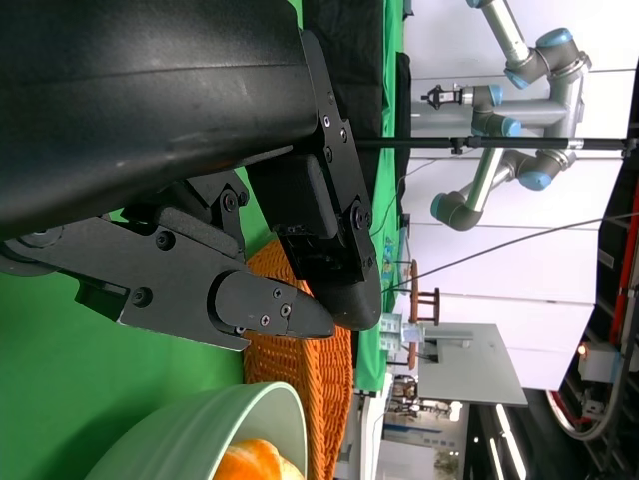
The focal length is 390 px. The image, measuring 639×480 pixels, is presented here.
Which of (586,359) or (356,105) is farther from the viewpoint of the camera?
(586,359)

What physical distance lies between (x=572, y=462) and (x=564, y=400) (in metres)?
0.767

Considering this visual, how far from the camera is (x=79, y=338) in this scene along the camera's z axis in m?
0.205

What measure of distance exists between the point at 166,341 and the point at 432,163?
6.455 feet

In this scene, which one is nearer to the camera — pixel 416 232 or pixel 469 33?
pixel 469 33

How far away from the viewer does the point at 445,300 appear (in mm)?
2257

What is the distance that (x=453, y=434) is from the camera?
235.02 inches

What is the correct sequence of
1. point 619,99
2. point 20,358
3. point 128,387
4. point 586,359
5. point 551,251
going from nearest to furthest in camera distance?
point 20,358 < point 128,387 < point 619,99 < point 551,251 < point 586,359

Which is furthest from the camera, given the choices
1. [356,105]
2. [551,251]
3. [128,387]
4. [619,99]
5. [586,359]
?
[586,359]

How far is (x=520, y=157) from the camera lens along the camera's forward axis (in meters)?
1.716

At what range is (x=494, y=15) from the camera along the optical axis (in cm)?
141.2

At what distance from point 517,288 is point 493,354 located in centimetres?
76.2

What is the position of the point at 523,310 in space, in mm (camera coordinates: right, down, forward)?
(1109, 391, 2176)

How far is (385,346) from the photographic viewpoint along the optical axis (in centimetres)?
109.8

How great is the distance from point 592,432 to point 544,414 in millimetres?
1228

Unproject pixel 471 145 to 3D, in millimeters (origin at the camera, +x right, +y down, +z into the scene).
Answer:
(315, -207, 842)

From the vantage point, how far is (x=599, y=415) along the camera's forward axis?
4508mm

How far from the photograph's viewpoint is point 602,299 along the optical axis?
4.628 metres

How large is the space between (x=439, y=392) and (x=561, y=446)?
17.317 feet

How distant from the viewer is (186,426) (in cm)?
18.2

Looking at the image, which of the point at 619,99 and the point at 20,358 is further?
the point at 619,99

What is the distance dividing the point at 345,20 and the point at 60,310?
2.759 feet

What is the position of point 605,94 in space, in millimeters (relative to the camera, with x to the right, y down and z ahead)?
(1305, -683, 1796)
